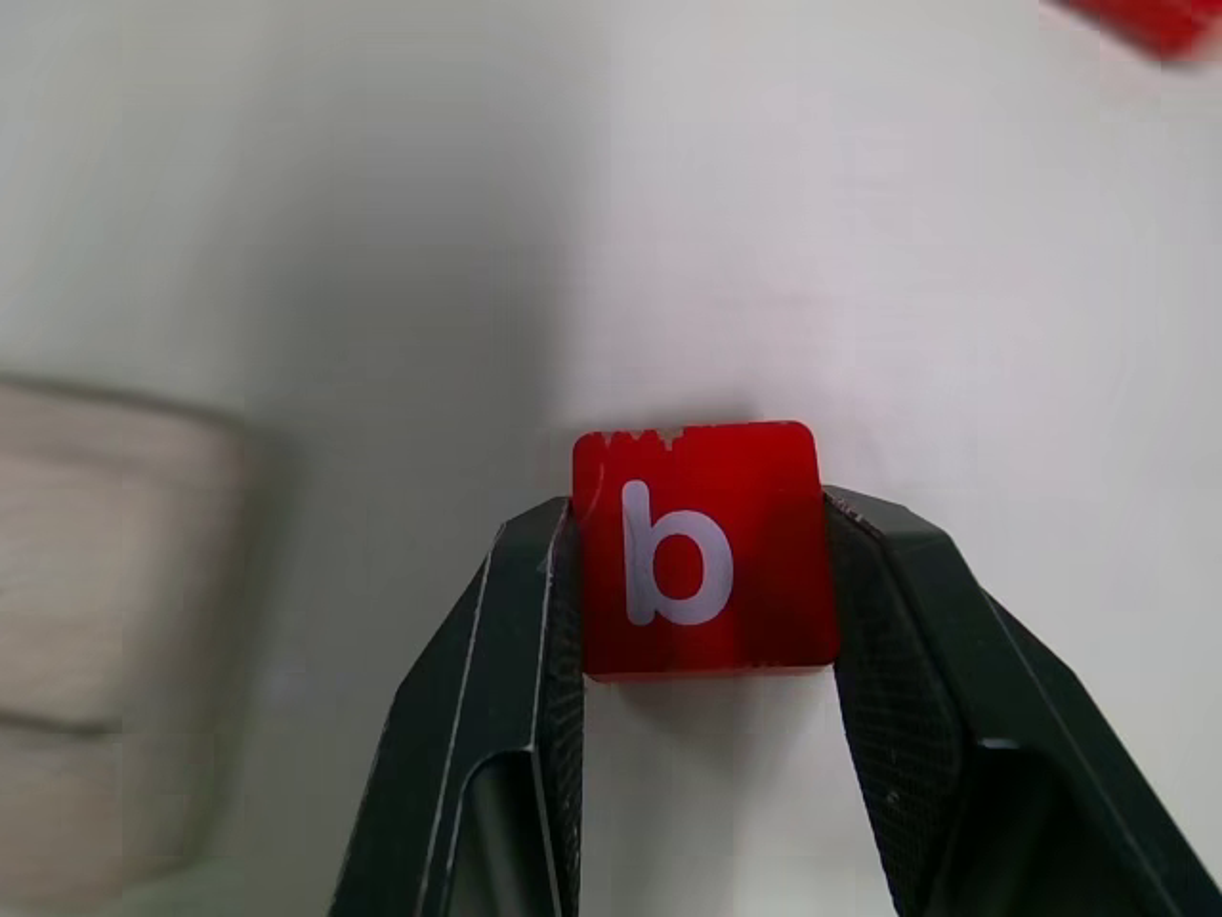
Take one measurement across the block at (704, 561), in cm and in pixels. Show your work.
Physical span ≈ 3.1 cm
Edges: (696, 426), (711, 672)
Span in the image = √((711 - 696)² + (672 - 426)²) = 246 px
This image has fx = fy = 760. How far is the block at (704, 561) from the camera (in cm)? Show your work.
Depth = focal length · physical span / span in the image = 760 · 3.1 / 246 = 9.6 cm
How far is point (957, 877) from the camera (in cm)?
6.3
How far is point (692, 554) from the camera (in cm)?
9.3
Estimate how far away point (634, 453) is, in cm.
9.8
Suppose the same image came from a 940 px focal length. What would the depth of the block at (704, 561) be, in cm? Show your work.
Depth = focal length · physical span / span in the image = 940 · 3.1 / 246 = 11.8 cm
